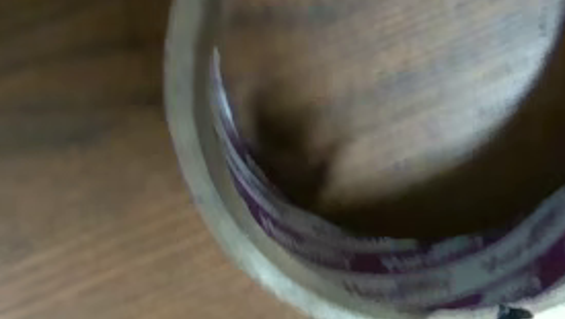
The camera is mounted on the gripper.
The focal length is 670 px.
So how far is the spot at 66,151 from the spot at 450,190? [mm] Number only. 74
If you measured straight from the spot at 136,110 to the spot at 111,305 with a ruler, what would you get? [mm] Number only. 43
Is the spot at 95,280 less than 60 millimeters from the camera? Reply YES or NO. NO
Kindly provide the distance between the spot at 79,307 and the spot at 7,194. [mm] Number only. 28
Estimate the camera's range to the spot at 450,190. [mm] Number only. 131
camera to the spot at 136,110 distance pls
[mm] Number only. 121
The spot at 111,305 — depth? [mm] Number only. 137
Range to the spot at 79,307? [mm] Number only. 137
